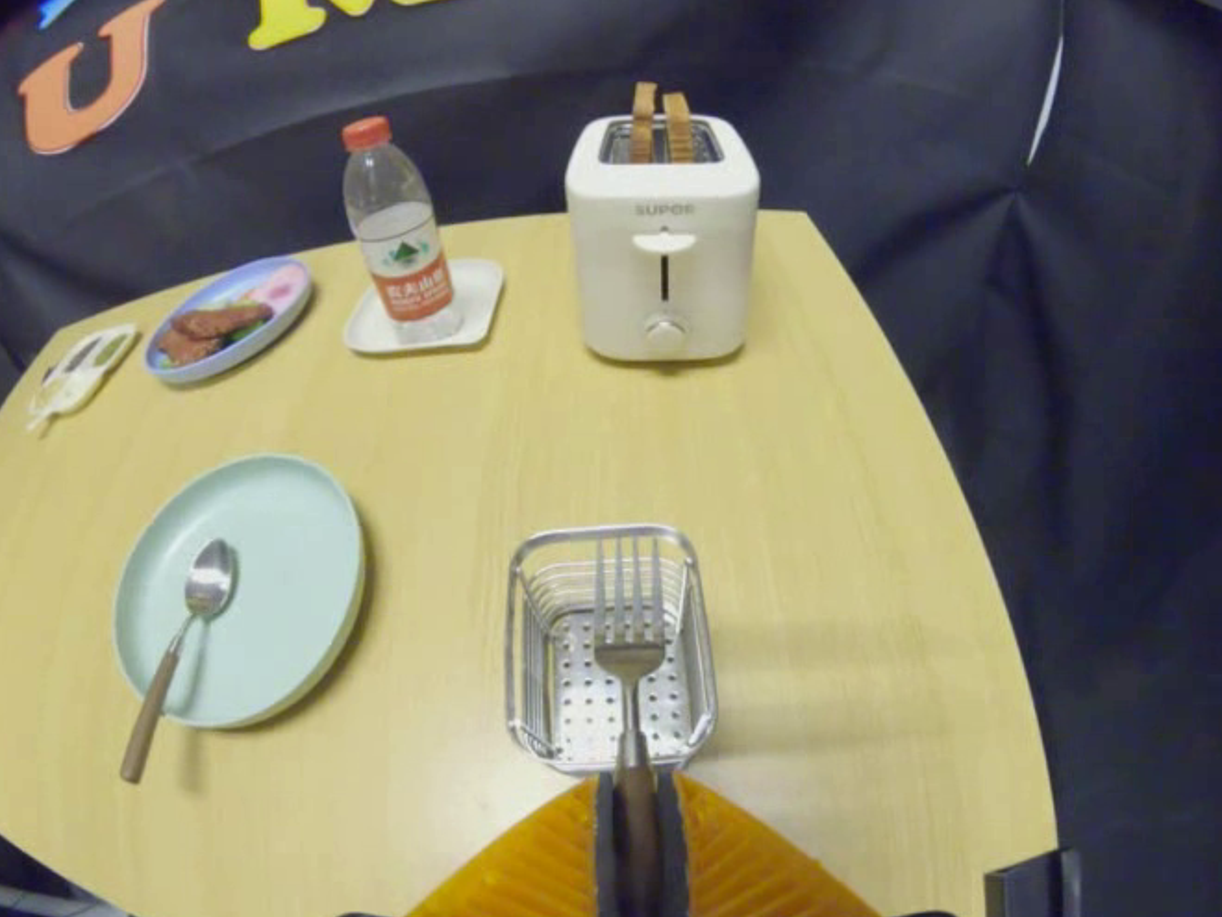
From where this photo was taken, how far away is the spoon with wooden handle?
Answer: 31.8 centimetres
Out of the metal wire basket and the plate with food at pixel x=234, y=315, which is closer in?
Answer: the metal wire basket
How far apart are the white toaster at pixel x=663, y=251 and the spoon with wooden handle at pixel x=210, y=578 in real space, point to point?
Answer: 37.8 centimetres
